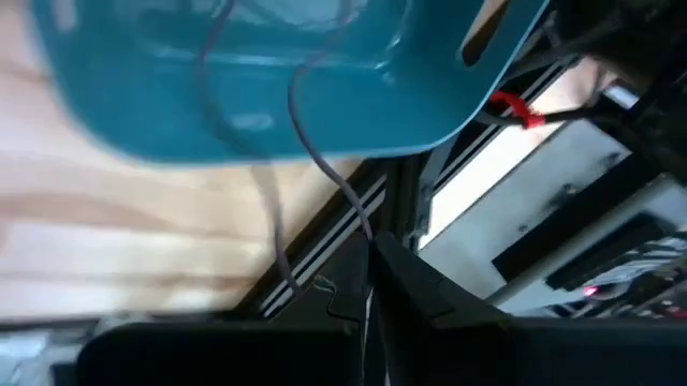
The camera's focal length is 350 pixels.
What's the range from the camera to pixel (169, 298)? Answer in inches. 11.2
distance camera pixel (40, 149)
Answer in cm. 15.6
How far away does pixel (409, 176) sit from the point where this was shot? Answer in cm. 21.8
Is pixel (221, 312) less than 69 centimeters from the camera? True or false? true
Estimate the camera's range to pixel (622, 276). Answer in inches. 19.6
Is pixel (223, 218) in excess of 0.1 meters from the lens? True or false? true
